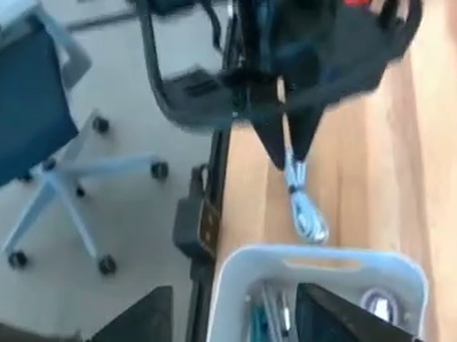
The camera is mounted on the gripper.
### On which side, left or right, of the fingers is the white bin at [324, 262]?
Right

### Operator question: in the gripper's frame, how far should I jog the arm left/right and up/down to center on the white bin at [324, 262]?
Right: 9.1 cm, then down: 8.7 cm

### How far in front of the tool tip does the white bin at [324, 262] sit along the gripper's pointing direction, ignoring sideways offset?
20.8 cm

